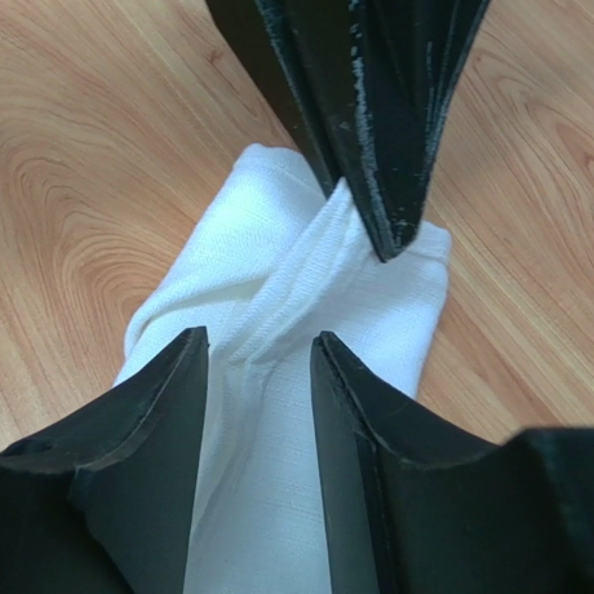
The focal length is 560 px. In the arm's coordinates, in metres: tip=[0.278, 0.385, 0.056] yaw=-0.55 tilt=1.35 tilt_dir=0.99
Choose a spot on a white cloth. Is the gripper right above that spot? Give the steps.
White cloth: at (279, 278)
Where the gripper would land: (249, 370)
Gap right in the image ≈ 0.007 m
Gap up in the image ≈ 0.022 m
Image right, in the arm's axes = (cos(yaw), sin(yaw)) = (cos(-0.55), sin(-0.55)) = (0.853, -0.523)
Image up, in the arm's axes = (-sin(yaw), cos(yaw)) = (0.523, 0.853)
Move = gap right · image right + gap up · image up = 0.007 · (0.853, -0.523) + 0.022 · (0.523, 0.853) = (0.017, 0.015) m
New position = tip + move = (0.278, 0.385) + (0.017, 0.015) = (0.295, 0.400) m
Length of the move = √(0.017² + 0.015²) = 0.023 m
Lined up (within 0.02 m)? 0.023 ≥ 0.02, so no
